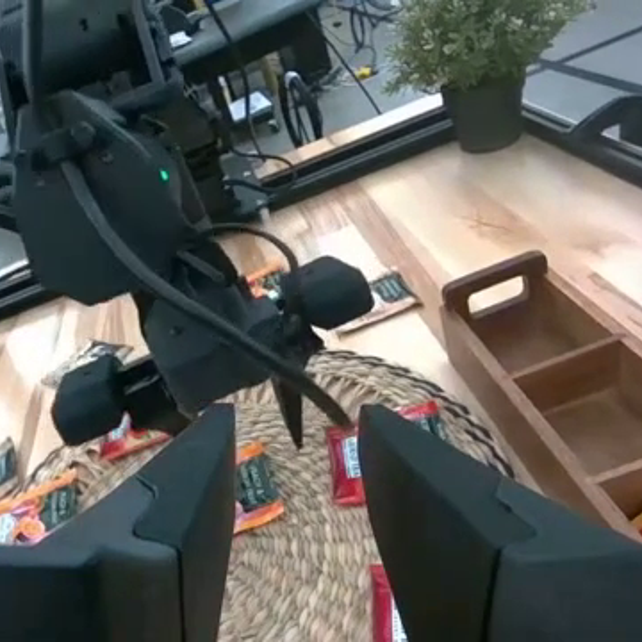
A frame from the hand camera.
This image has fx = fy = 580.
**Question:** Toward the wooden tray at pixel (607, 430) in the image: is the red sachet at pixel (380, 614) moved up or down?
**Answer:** Up

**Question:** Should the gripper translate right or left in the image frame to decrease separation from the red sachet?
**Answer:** Right

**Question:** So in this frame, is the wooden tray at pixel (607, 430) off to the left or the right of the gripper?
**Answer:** Right

